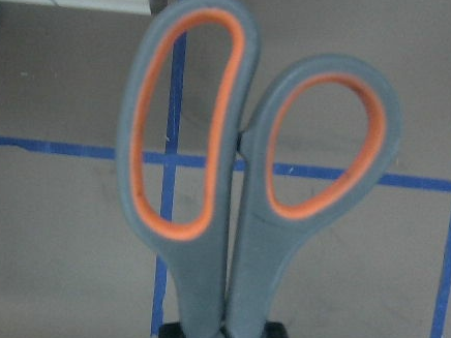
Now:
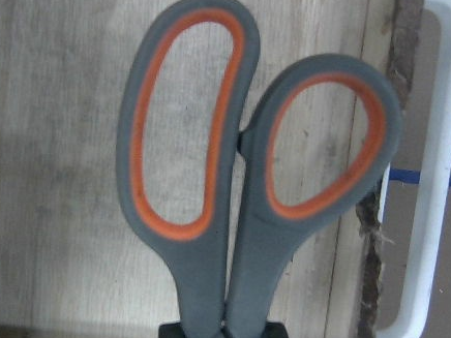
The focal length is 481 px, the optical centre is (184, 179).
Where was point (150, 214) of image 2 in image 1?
moved
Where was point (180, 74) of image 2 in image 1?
out of view
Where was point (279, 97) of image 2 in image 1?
moved
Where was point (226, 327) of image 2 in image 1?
moved
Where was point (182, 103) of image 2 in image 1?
out of view
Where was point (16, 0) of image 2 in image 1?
out of view
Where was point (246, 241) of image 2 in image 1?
moved
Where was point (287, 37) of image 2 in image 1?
out of view
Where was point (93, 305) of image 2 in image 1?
out of view
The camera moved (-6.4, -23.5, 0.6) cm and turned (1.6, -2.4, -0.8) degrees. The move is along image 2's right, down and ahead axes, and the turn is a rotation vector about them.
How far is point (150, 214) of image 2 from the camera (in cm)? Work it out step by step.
Match in image 1: it moved, so can't triangulate
Depth ≈ 14.3 cm
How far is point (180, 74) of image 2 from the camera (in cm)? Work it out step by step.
Match in image 1: out of view, so can't triangulate
Depth ≈ 24.3 cm
